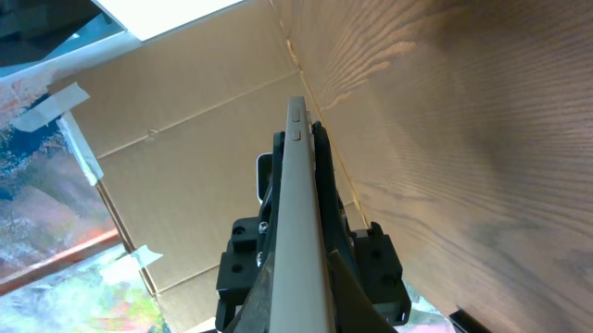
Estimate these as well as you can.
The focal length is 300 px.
<question>So is pixel (136,235) further from the camera than 1000 mm, would you say?</question>
<answer>No</answer>
<question>Estimate the camera's range to pixel (204,61). (Unit: millimeters) Digits only.</question>
<answer>751</answer>
<question>Guess how far pixel (408,185) is from the lens. (Unit: millimeters) Digits only.</question>
<answer>448</answer>
<question>Checking: how far is pixel (405,239) from my camera right now in millimeters? Digits only.</question>
<answer>564</answer>
<question>Looking at this photo, would you say pixel (496,304) is nearer to the camera than pixel (75,168)?</question>
<answer>Yes</answer>
<question>Tell me how far into the scene pixel (538,277) sits, measured from the camera. (Unit: millimeters) Digits only.</question>
<answer>261</answer>
